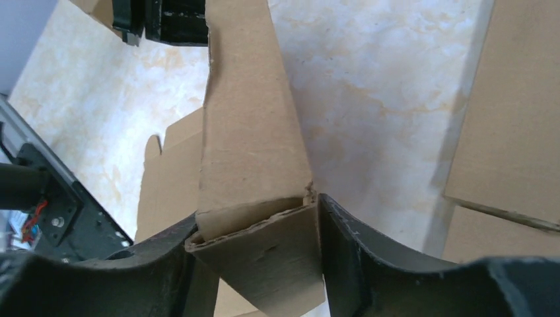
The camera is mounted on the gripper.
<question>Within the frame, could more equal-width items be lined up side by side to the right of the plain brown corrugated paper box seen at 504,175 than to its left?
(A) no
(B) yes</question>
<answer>A</answer>
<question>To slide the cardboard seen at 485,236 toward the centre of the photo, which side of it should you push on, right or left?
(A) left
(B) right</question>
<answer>B</answer>
